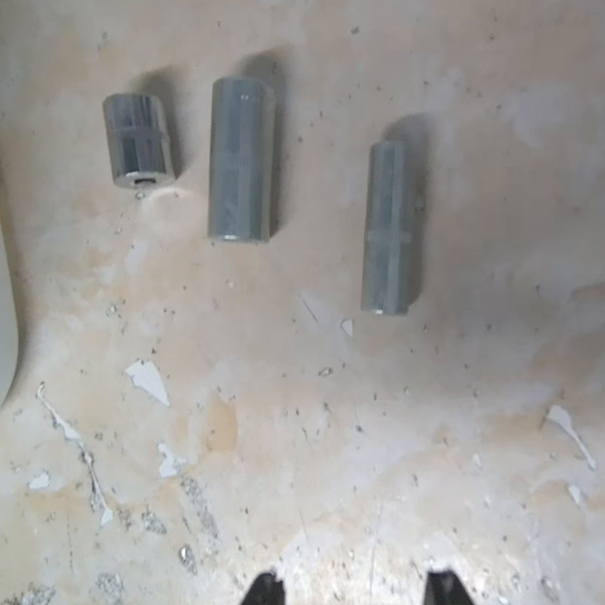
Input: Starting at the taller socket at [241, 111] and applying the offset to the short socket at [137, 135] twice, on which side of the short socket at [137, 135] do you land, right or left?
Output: left
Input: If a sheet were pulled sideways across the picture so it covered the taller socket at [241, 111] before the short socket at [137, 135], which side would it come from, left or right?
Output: right
